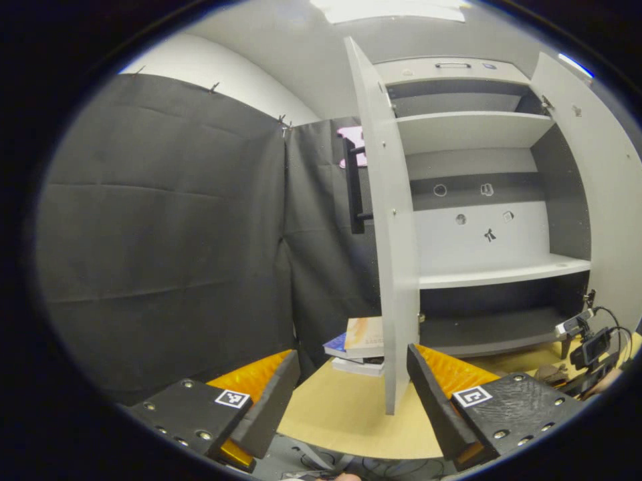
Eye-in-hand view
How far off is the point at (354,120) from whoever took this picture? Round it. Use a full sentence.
Looking through the camera, the point at (354,120) is about 111 centimetres away.
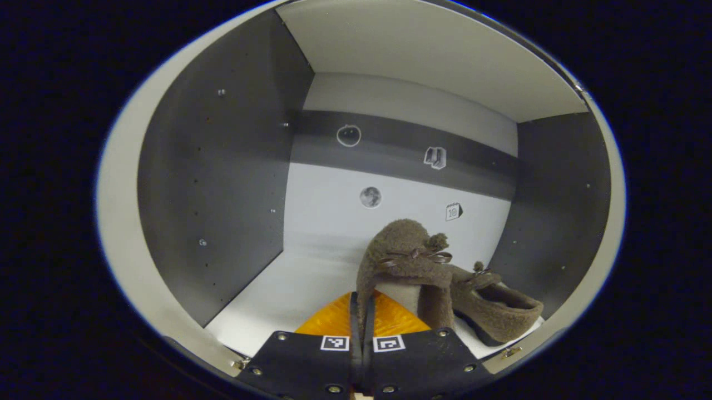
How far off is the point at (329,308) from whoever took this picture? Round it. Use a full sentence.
Looking through the camera, the point at (329,308) is about 10 centimetres away.
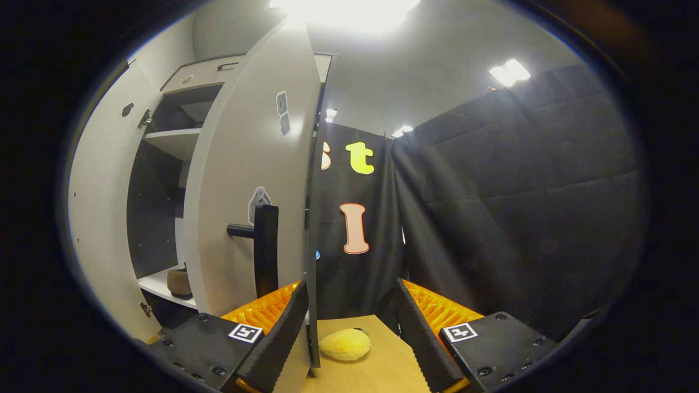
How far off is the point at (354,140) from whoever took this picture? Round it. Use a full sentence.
Looking through the camera, the point at (354,140) is about 134 centimetres away.
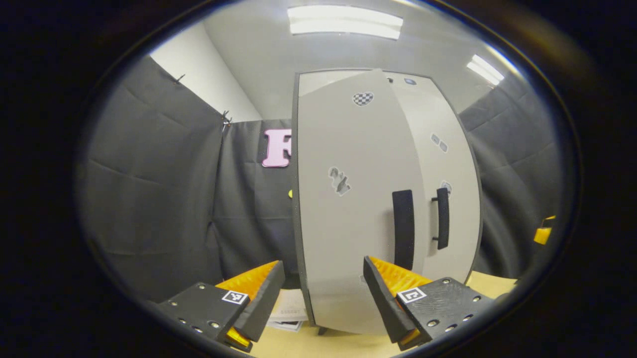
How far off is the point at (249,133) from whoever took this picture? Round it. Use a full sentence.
Looking through the camera, the point at (249,133) is about 108 centimetres away.
